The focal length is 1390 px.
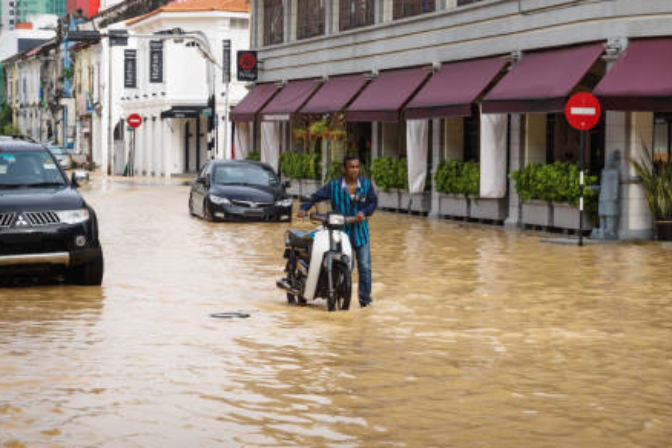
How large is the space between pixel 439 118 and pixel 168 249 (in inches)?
538

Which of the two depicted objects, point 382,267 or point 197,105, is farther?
point 197,105

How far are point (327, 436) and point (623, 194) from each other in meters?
19.5

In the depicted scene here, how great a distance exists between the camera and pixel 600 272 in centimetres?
2002

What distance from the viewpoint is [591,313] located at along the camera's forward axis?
48.6 feet

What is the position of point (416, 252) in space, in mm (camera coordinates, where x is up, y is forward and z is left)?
(-487, 23841, -1381)

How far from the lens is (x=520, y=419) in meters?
8.86

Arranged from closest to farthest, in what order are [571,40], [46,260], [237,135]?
[46,260] → [571,40] → [237,135]

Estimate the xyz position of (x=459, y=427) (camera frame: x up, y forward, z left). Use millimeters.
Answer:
(-1257, 8589, -763)

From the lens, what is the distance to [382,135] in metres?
40.9

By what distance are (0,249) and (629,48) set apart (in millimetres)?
14748

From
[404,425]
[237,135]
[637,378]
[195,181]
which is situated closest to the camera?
[404,425]

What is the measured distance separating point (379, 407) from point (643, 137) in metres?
18.9

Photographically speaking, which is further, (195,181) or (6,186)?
(195,181)

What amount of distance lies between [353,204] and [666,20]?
13283 millimetres

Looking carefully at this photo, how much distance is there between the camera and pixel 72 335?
12.7 m

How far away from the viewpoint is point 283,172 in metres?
50.1

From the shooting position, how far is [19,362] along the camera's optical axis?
10.9 meters

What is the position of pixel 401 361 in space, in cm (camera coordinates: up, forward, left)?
(-112, 1132, -53)

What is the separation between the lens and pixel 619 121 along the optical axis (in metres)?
27.1

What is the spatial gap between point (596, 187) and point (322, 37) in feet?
63.8

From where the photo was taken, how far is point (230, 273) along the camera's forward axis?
19.3m

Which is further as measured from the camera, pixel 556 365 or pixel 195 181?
pixel 195 181
